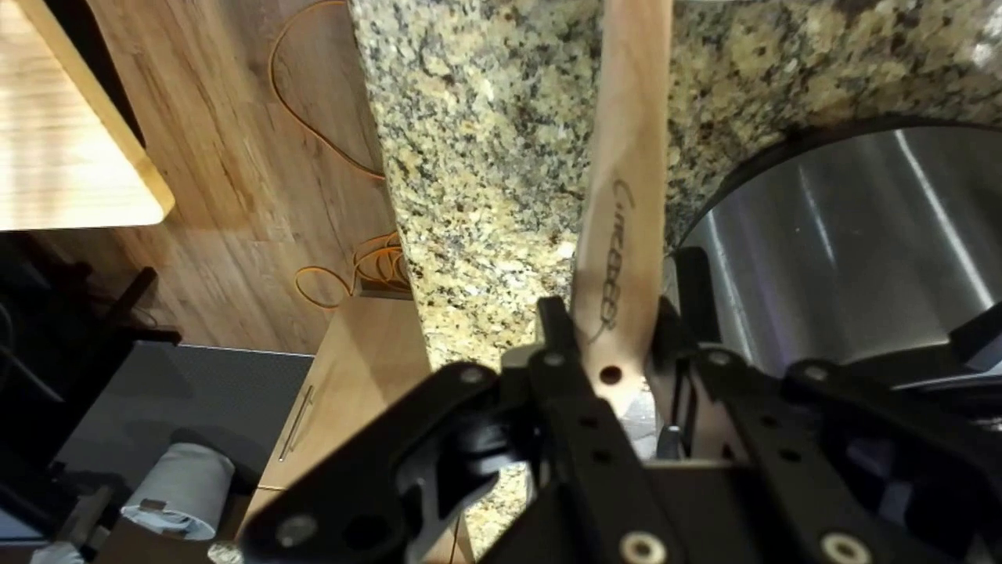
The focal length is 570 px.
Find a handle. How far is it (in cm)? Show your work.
Position in the image: (630, 156)
Edges: (587, 203), (663, 209)
Span in pixels = √((663 − 587)² + (209 − 203)²) = 76 px
Physical span ≈ 2.0 cm
Distance from the camera = focal length × physical span ÷ span in pixels = 570 × 2.0 ÷ 76 = 15.0 cm
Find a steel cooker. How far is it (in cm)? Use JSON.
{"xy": [853, 250], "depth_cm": 25.6}
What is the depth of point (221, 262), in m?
1.885
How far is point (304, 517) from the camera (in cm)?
8.3
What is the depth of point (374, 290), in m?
1.851
